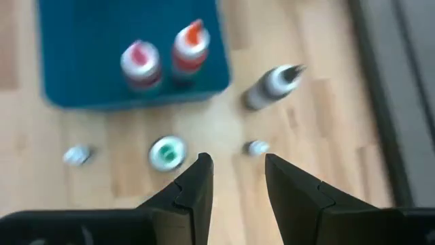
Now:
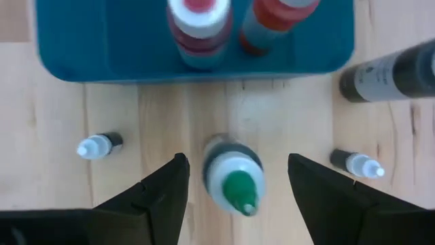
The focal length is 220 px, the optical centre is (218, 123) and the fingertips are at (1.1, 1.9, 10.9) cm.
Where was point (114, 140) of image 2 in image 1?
[89, 152]
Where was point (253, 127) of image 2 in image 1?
[188, 133]
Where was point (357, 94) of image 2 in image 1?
[251, 104]
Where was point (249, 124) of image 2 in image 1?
[184, 131]
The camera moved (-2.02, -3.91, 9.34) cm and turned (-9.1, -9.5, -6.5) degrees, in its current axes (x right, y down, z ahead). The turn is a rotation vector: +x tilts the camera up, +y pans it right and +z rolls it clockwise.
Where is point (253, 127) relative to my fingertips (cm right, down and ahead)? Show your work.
In image 1: (188, 133)
Lens distortion: small
Without the rotation = (188, 133) rotated by (9.1, 9.5, 6.5) degrees = (226, 97)
Parallax in y = 97 - 127 = -30 px
Pixels from centre = 97 - 123 = -26 px
Depth = (focal length * move down - pixels from centre * move ahead) / parallax = (220 * (-3.91) - (-26) * 9.34) / (-30) = (-860.2 - (-242.84)) / (-30) = -617.36 / (-30) = 20.6 cm
Right of the camera = (x - centre x) * depth / focal length = (253 - 218) * 20.6 / 220 = 3.3 cm
Down from the camera = (y - centre y) * depth / focal length = (127 - 123) * 20.6 / 220 = 0.4 cm
From the fingertips = (right, down, depth) - fingertips = (3.3, 0.4, 20.6) - (1.1, 1.9, 10.9) = (2.2, -1.5, 9.7) cm
Would the fingertips close on that exact spot? no
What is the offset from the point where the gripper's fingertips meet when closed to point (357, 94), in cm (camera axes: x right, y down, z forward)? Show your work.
In image 1: (251, 104)
Lens distortion: small
Without the rotation = (251, 104) rotated by (9.1, 9.5, 6.5) degrees = (295, 73)
Parallax in x = 295 - 357 = -62 px
Pixels from centre = 295 - 218 = 77 px
Depth = (focal length * move right - pixels from centre * move ahead) / parallax = (220 * (-2.02) - 77 * 9.34) / (-62) = (-444.4 - 719.18) / (-62) = -1163.58 / (-62) = 18.8 cm
Right of the camera: about 12.1 cm
Down from the camera: about -2.5 cm
From the fingertips = (right, down, depth) - fingertips = (12.1, -2.5, 18.8) - (1.1, 1.9, 10.9) = (11.0, -4.4, 7.9) cm
Would the fingertips close on that exact spot? no
